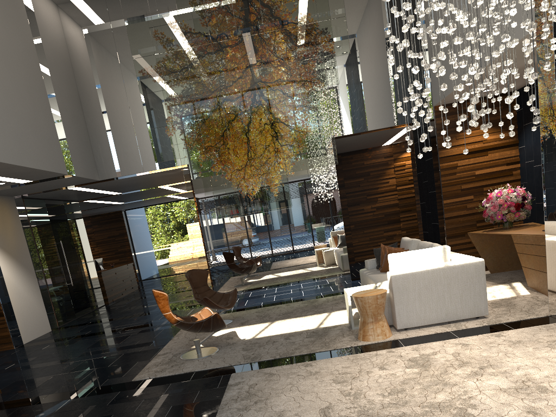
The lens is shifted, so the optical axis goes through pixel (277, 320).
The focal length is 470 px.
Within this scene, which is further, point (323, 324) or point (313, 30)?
point (313, 30)

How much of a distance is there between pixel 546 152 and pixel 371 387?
9.63 feet

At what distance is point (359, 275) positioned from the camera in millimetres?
10138

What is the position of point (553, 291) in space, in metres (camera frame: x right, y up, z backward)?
(2.84, 0.30, -4.83)

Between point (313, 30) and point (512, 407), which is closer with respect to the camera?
point (512, 407)

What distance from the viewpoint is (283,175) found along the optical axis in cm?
824

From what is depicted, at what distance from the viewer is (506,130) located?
7.58 m

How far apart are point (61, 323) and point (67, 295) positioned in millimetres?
793

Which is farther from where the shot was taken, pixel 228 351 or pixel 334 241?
pixel 334 241

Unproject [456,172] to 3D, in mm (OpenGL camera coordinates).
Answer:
(2944, 2452, -7727)

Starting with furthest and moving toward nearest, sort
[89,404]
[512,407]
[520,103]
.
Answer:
[520,103] → [89,404] → [512,407]

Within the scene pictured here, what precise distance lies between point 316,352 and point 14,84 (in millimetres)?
5815

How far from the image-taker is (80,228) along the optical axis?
12.1 m

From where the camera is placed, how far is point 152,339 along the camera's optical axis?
288 inches

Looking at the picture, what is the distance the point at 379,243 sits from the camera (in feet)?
40.1

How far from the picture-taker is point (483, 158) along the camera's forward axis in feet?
25.2

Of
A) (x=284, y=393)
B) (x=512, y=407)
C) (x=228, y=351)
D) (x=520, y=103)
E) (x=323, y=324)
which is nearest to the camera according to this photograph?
(x=512, y=407)

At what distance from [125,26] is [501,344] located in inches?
303

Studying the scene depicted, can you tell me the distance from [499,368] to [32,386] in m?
5.24

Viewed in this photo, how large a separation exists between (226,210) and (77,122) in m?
3.24

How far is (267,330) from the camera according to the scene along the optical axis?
6.54 metres

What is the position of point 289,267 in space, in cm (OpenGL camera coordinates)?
(24, 108, -951)

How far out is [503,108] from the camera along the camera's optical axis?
7.50 meters
